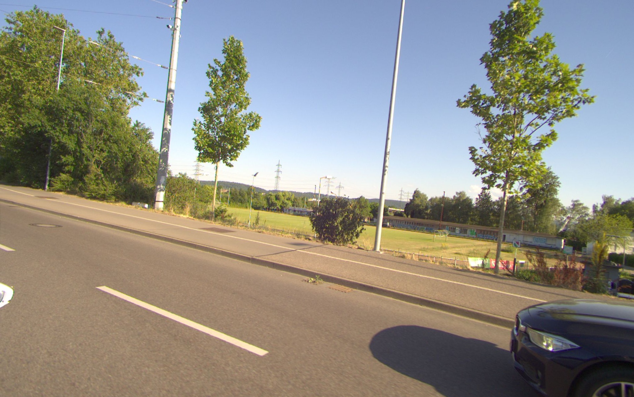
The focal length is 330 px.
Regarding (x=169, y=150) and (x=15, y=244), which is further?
(x=169, y=150)

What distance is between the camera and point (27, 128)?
2612 cm

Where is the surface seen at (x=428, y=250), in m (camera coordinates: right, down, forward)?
(17.94, 6.72, 53.38)

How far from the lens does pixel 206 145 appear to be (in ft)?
49.8

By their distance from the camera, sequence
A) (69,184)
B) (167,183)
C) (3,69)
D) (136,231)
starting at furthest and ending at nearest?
(3,69)
(69,184)
(167,183)
(136,231)

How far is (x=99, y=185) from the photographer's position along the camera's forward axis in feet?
67.4

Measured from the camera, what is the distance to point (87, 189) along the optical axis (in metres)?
20.8

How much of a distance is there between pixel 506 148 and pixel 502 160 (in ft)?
1.95

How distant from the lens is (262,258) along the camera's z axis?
8213 millimetres

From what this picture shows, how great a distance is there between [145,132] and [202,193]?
9.63 meters

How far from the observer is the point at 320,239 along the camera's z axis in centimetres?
1339

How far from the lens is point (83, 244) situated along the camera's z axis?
25.0 ft

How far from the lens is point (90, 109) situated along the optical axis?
23.9 meters

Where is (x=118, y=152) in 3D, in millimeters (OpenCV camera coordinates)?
(-15246, -4019, 24832)

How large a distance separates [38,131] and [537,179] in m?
29.9

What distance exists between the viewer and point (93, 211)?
14226 mm

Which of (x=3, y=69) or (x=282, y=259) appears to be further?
(x=3, y=69)

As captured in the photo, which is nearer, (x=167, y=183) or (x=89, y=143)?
(x=167, y=183)

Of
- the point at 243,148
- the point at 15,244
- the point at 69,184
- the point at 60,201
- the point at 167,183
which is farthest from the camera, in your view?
the point at 69,184

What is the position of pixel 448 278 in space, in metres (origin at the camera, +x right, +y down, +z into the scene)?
(3.21, 1.69, 8.05)

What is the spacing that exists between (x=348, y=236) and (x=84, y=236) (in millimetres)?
9055

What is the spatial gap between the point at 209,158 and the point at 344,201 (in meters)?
7.32

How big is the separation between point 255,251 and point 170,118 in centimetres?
1229
